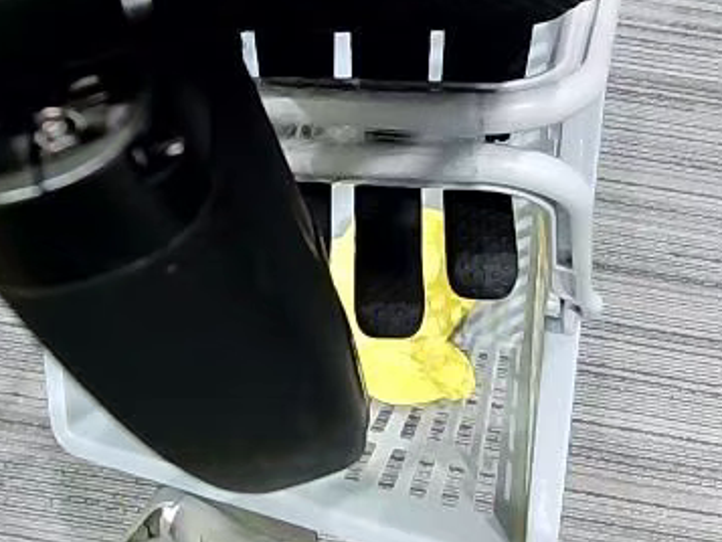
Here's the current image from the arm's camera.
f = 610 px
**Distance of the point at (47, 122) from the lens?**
Approx. 5 centimetres.

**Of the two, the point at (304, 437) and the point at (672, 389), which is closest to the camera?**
The point at (304, 437).

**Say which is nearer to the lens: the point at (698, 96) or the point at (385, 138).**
The point at (385, 138).

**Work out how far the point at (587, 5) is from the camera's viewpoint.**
Approx. 12 centimetres.

